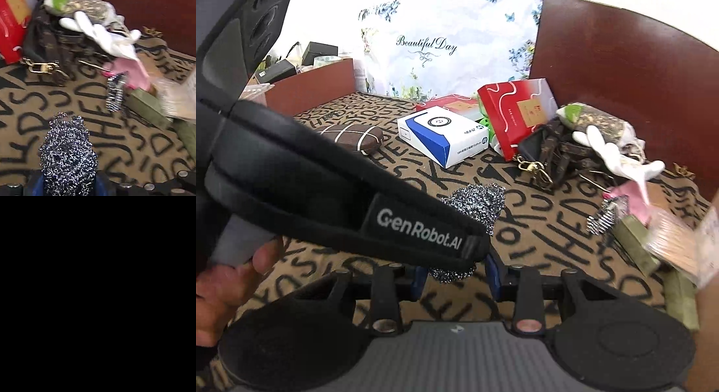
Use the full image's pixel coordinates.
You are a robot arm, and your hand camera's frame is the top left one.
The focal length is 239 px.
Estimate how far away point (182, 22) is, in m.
0.42
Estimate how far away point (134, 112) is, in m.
0.30
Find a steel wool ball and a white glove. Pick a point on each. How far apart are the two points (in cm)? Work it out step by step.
Steel wool ball: pixel (69, 170), depth ≈ 13.3 cm
White glove: pixel (103, 35), depth ≈ 31.4 cm
Offset across the image ≈ 15.1 cm
Depth offset = 31.4 - 13.3 = 18.1 cm
Total distance = sqrt(offset across the image^2 + depth offset^2) = sqrt(15.1^2 + 18.1^2) = 23.6 cm
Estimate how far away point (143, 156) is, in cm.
25.7
